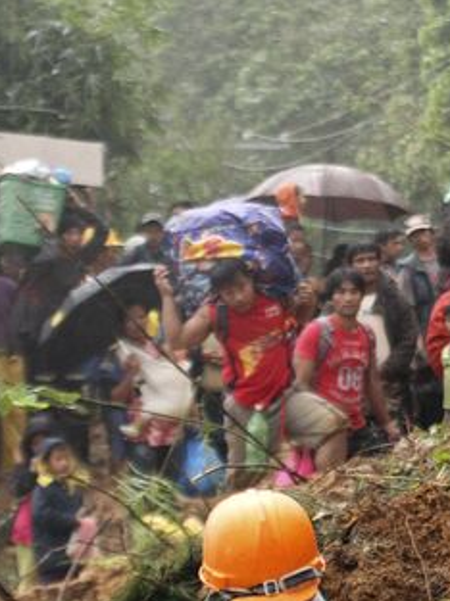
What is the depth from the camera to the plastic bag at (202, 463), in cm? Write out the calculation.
Edges: (199, 431), (199, 496)
Physical span across the line of sight ≈ 36.6 cm
Apparent span = 496 - 431 = 65 px
Focal length ≈ 2890 px
Depth = focal length × physical span / apparent span = 2890 × 36.6 / 65 = 1627.3 cm
